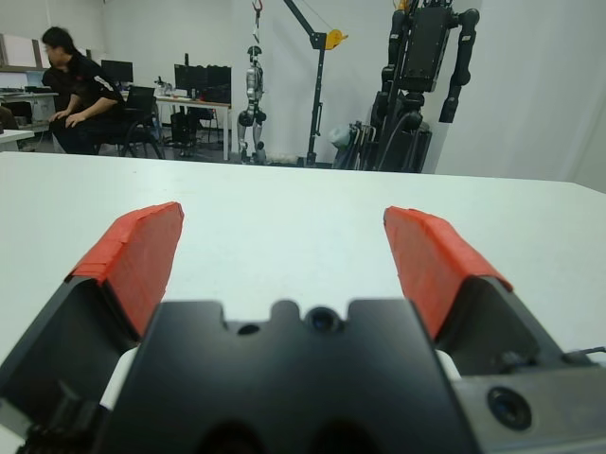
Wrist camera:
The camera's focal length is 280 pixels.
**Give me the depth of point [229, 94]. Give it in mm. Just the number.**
4012

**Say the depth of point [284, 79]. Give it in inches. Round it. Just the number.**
150

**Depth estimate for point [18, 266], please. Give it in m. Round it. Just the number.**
0.26

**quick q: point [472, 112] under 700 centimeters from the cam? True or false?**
true

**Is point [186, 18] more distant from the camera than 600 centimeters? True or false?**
false

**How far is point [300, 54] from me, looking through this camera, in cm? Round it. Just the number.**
367

